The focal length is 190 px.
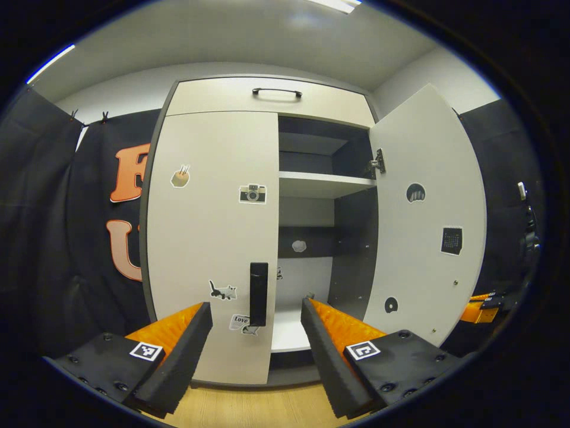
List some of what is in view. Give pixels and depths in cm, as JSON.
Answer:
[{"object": "shoe cabinet", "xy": [267, 95], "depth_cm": 37.3}]

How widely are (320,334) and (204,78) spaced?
609mm

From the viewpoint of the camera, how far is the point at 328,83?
41.9cm

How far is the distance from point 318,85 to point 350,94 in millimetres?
97

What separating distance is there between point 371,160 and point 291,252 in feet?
1.399

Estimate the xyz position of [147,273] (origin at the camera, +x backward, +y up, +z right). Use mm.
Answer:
(-292, -138, -272)

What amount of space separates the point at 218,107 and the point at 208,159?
0.507 feet

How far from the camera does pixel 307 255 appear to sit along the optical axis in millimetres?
662

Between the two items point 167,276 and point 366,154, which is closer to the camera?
point 167,276

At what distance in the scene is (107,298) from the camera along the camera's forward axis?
1.830ft

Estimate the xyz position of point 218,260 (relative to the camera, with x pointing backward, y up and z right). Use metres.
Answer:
(-0.321, -0.097, -0.119)

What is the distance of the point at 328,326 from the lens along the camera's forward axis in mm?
105

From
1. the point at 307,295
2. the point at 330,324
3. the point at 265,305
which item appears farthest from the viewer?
the point at 307,295

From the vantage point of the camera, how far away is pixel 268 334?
0.331 m

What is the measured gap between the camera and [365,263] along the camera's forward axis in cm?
46.4

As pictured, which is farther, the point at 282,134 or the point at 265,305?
the point at 282,134

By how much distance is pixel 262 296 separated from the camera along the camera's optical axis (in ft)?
0.980

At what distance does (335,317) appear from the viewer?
0.117 m
